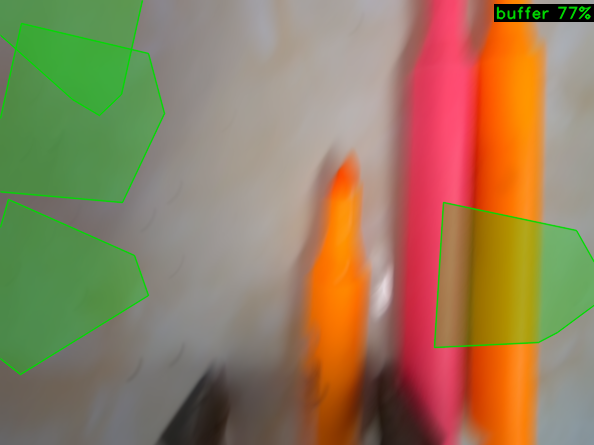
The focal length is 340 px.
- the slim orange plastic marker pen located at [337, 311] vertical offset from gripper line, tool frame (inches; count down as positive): -1.0
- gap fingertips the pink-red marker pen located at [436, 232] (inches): 2.2
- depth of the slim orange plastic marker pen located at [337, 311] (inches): 3.3
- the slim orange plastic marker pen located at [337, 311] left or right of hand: right
